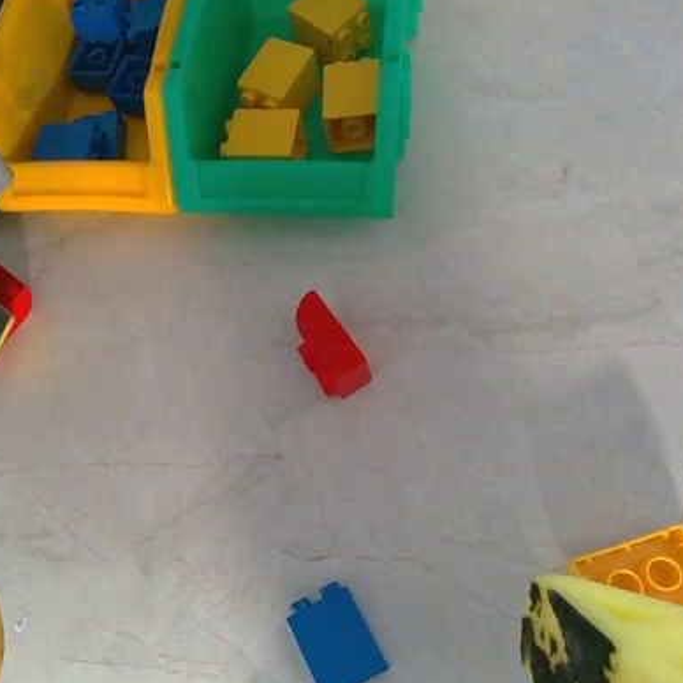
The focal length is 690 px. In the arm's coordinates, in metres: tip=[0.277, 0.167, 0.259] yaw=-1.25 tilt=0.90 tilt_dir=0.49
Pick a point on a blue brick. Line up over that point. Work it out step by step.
Blue brick: at (337, 645)
Going straight down, the gripper lands at: (375, 644)
Gap right in the picture ~ -0.017 m
Gap up in the picture ~ -0.001 m
Picture right, in the arm's axes = (cos(yaw), sin(yaw)) = (cos(-1.25), sin(-1.25)) = (0.315, -0.949)
Picture up, in the arm's axes = (-sin(yaw), cos(yaw)) = (0.949, 0.315)
Move = gap right * picture right + gap up * picture up = -0.017 * (0.315, -0.949) + (-0.001) * (0.949, 0.315) = (-0.006, 0.016) m
Goal = tip + move = (0.277, 0.167) + (-0.006, 0.016) = (0.271, 0.183) m
Length of the move = sqrt((-0.006)**2 + 0.016**2) = 0.017 m
Lined up before moving (within 0.02 m)? 0.017 < 0.02, so yes
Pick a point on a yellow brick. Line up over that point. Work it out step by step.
Yellow brick: at (282, 76)
Going straight down, the gripper lands at: (375, 644)
Gap right in the picture ~ -0.025 m
Gap up in the picture ~ 0.302 m
Picture right, in the arm's axes = (cos(yaw), sin(yaw)) = (cos(-1.25), sin(-1.25)) = (0.315, -0.949)
Picture up, in the arm's axes = (-sin(yaw), cos(yaw)) = (0.949, 0.315)
Move = gap right * picture right + gap up * picture up = -0.025 * (0.315, -0.949) + 0.302 * (0.949, 0.315) = (0.279, 0.119) m
Goal = tip + move = (0.277, 0.167) + (0.279, 0.119) = (0.556, 0.286) m
Length of the move = sqrt(0.279**2 + 0.119**2) = 0.303 m
Lined up before moving (within 0.02 m)? 0.303 >= 0.02, so no
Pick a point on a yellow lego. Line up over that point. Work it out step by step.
Yellow lego: at (330, 14)
Going straight down, the gripper lands at: (375, 644)
Gap right in the picture ~ 0.004 m
Gap up in the picture ~ 0.343 m
Picture right, in the arm's axes = (cos(yaw), sin(yaw)) = (cos(-1.25), sin(-1.25)) = (0.315, -0.949)
Picture up, in the arm's axes = (-sin(yaw), cos(yaw)) = (0.949, 0.315)
Move = gap right * picture right + gap up * picture up = 0.004 * (0.315, -0.949) + 0.343 * (0.949, 0.315) = (0.327, 0.104) m
Goal = tip + move = (0.277, 0.167) + (0.327, 0.104) = (0.604, 0.271) m
Length of the move = sqrt(0.327**2 + 0.104**2) = 0.343 m
Lined up before moving (within 0.02 m)? 0.343 >= 0.02, so no
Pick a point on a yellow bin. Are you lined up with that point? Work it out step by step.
Yellow bin: at (20, 90)
Going straight down, the gripper lands at: (375, 644)
Gap right in the picture ~ -0.187 m
Gap up in the picture ~ 0.316 m
Picture right, in the arm's axes = (cos(yaw), sin(yaw)) = (cos(-1.25), sin(-1.25)) = (0.315, -0.949)
Picture up, in the arm's axes = (-sin(yaw), cos(yaw)) = (0.949, 0.315)
Move = gap right * picture right + gap up * picture up = -0.187 * (0.315, -0.949) + 0.316 * (0.949, 0.315) = (0.241, 0.277) m
Goal = tip + move = (0.277, 0.167) + (0.241, 0.277) = (0.518, 0.444) m
Length of the move = sqrt(0.241**2 + 0.277**2) = 0.367 m
Lined up (within 0.02 m)? 0.367 >= 0.02, so no
